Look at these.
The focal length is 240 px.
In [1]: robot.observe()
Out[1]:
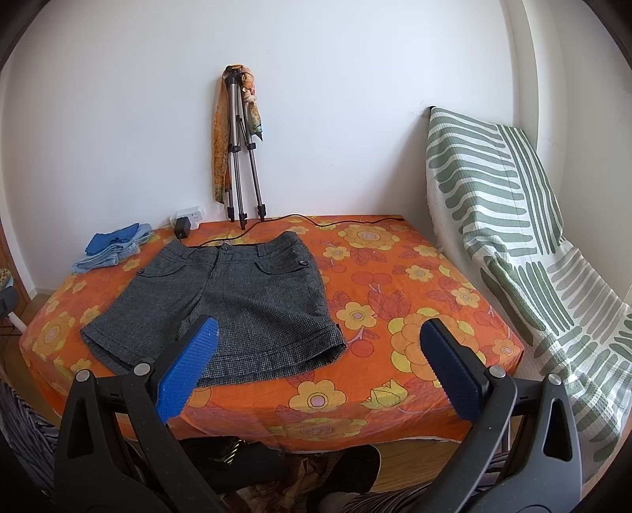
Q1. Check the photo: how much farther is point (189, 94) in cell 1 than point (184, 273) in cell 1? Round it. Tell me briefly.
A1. by 9 cm

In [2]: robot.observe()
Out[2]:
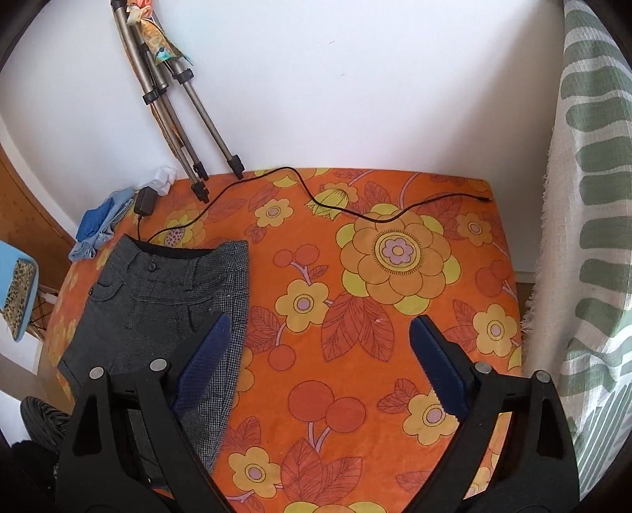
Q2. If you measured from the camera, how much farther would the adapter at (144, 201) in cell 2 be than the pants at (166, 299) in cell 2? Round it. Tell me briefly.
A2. Around 15 cm deeper.

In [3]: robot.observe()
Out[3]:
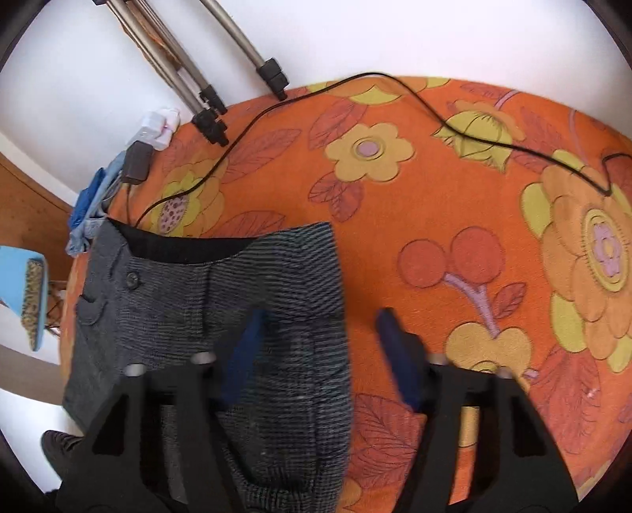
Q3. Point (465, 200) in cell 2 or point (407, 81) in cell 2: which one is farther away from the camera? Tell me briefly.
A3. Point (465, 200) in cell 2, by depth.

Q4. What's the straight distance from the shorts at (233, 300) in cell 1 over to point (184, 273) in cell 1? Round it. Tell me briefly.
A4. I get 19 cm.

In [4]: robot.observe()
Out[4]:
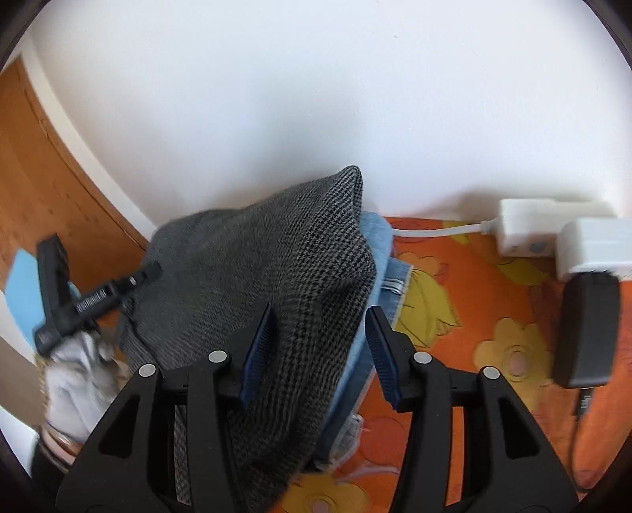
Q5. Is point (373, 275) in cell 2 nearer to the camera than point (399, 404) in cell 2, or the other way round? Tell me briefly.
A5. Point (399, 404) in cell 2 is nearer the lens.

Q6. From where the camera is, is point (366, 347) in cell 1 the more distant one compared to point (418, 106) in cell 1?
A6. no

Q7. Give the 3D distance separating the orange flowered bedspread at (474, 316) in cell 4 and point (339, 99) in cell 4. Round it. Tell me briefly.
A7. Around 18 cm, point to point.

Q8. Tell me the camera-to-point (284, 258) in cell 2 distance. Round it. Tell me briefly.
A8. I'd estimate 34 cm.

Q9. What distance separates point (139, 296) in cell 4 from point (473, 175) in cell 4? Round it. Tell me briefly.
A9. My estimate is 32 cm.

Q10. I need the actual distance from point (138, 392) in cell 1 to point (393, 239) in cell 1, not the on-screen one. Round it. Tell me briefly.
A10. Approximately 68 cm.

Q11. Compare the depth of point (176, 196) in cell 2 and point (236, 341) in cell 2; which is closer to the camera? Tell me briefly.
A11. That's point (236, 341) in cell 2.

